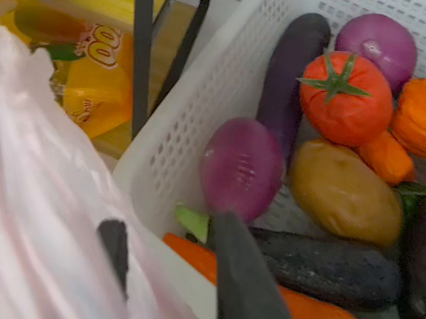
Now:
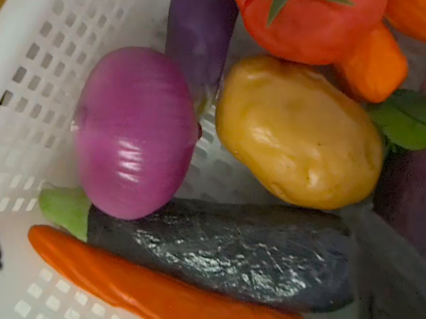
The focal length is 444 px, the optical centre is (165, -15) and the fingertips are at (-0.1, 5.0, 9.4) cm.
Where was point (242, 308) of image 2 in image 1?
[313, 298]
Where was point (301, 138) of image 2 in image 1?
[347, 184]
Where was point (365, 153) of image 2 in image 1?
[389, 201]
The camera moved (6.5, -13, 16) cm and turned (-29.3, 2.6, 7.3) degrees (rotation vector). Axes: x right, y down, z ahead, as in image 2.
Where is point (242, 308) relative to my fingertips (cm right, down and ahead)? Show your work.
In image 1: (313, 298)
Lens distortion: small
Without the rotation = (313, 298) rotated by (29.3, -2.6, -7.3) degrees = (286, 14)
Shift in y = 14 - 308 = -294 px
Pixels from centre = 14 - (-15) = 29 px
Depth = (focal length · move down - pixels from centre · move ahead) / shift = (444 · (-13) - 29 · 16) / (-294) = (-5772 - 464) / (-294) = -6236 / (-294) = 21.2 cm
Right of the camera ≈ 3.7 cm
Down from the camera ≈ 14.5 cm
Offset = (right, down, depth) - fingertips = (3.7, 14.5, 21.2) - (-0.1, 5.0, 9.4) = (3.8, 9.5, 11.8) cm
Between the fingers? no
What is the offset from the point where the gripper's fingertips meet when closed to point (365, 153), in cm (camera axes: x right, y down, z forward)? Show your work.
In image 1: (389, 201)
Lens distortion: small
Without the rotation = (389, 201) rotated by (29.3, -2.6, -7.3) degrees = (355, -67)
Shift in y = -67 - 153 = -220 px
Pixels from centre = -67 - (-15) = -52 px
Depth = (focal length · move down - pixels from centre · move ahead) / shift = (444 · (-13) - (-52) · 16) / (-220) = (-5772 - (-832)) / (-220) = -4940 / (-220) = 22.5 cm
Right of the camera ≈ 10.1 cm
Down from the camera ≈ 8.0 cm
Offset = (right, down, depth) - fingertips = (10.1, 8.0, 22.5) - (-0.1, 5.0, 9.4) = (10.2, 3.0, 13.1) cm
Between the fingers? no
